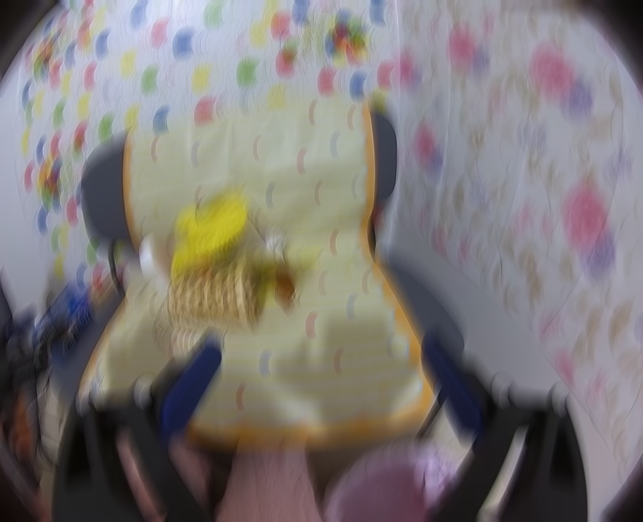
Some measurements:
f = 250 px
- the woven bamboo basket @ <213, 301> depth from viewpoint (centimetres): 32.9
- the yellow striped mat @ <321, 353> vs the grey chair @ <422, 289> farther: grey chair
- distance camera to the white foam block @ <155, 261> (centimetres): 38.8
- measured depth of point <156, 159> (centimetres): 41.7
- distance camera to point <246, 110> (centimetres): 43.0
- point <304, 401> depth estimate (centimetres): 28.1
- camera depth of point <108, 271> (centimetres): 63.9
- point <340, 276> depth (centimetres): 49.3
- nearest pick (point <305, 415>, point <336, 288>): point <305, 415>
